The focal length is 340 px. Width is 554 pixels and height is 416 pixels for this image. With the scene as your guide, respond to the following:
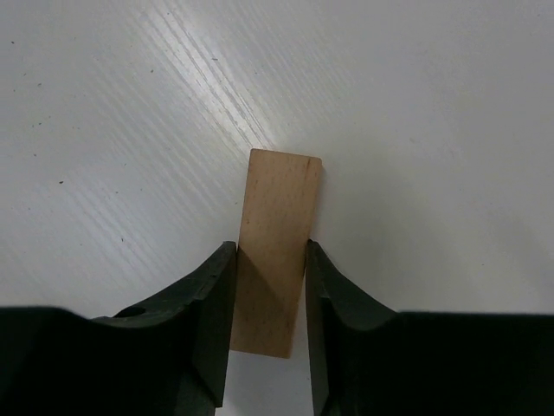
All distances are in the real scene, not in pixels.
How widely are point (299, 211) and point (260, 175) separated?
0.02 m

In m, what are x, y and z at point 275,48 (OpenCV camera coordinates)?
(-0.004, -0.070, 0.151)

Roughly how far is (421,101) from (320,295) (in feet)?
0.36

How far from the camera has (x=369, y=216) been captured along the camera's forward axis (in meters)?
0.16

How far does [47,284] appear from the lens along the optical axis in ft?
0.53

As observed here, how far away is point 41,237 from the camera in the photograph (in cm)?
15.9

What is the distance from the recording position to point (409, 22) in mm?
150

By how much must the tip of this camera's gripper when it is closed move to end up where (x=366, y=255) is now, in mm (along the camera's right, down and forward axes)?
(44, 4, 11)

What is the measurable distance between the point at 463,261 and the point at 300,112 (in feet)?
0.34

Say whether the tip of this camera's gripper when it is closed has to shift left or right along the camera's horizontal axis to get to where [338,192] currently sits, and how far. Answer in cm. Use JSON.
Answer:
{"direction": "right", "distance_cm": 3.1}

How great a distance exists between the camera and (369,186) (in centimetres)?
15.7

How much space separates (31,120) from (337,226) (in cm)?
14.9

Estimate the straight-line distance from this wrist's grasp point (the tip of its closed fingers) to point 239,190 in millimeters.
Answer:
31

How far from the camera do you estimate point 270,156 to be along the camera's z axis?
0.14m

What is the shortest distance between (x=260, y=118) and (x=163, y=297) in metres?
0.10

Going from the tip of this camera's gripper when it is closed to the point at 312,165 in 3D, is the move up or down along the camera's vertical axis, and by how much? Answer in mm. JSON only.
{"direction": "up", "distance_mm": 36}

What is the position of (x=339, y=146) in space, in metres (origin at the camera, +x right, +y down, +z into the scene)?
(0.025, -0.027, 0.155)

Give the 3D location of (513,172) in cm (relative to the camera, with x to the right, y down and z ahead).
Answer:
(10.7, -1.6, 15.7)

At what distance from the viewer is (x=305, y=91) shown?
153 mm

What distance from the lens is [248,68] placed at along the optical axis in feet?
0.50

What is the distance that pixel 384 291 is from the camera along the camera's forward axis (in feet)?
0.53
